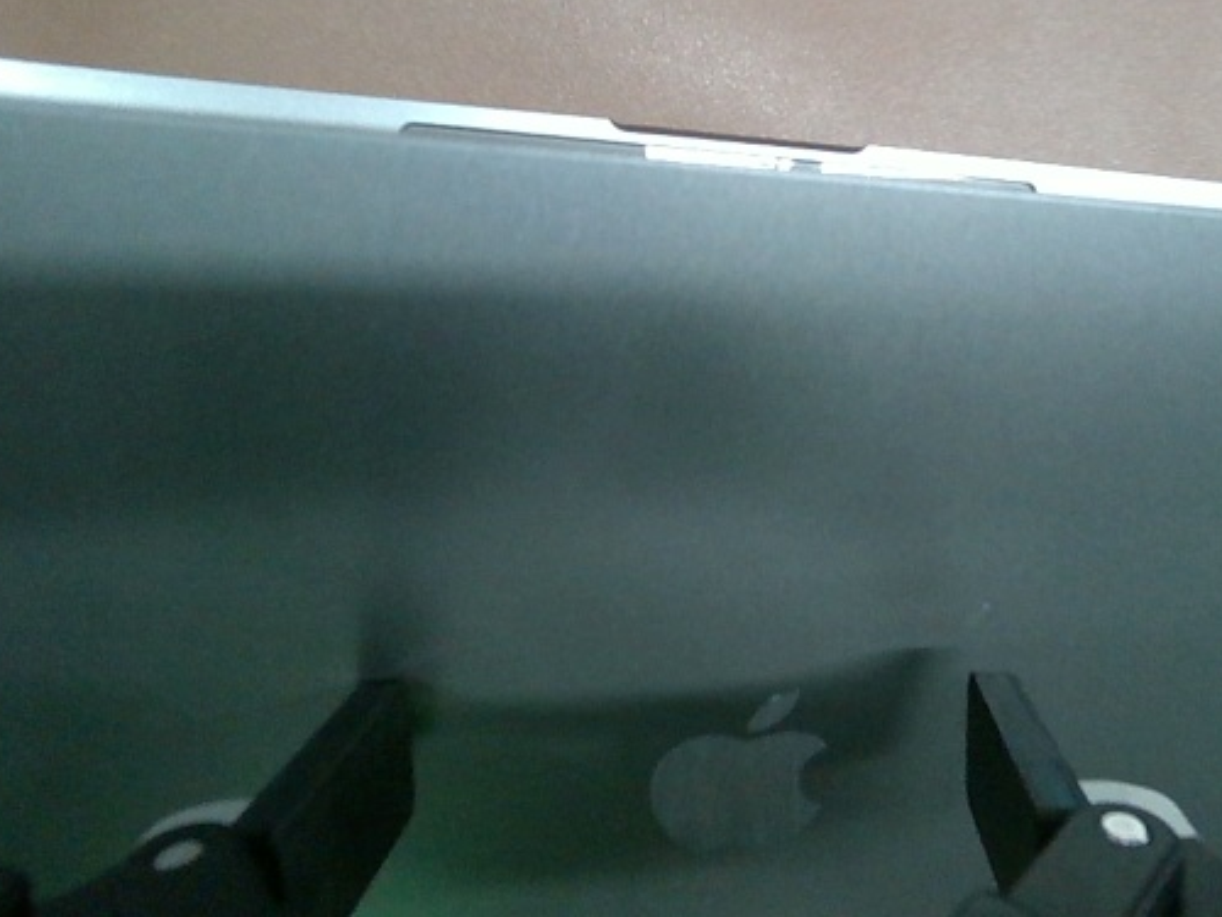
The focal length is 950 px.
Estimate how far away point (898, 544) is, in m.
0.14
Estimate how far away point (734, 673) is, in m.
0.15
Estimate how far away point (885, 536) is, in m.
0.14
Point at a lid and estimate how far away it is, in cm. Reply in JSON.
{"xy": [749, 429], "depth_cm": 13.1}
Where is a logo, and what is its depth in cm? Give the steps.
Location: (687, 793)
Endpoints: (651, 799), (805, 787)
Size in pixels = √((805 - 651)² + (799 - 787)²) = 154 px
Actual size ≈ 2.6 cm
Distance from the camera = focal length · actual size / size in pixels = 950 · 2.6 / 154 = 16.0 cm
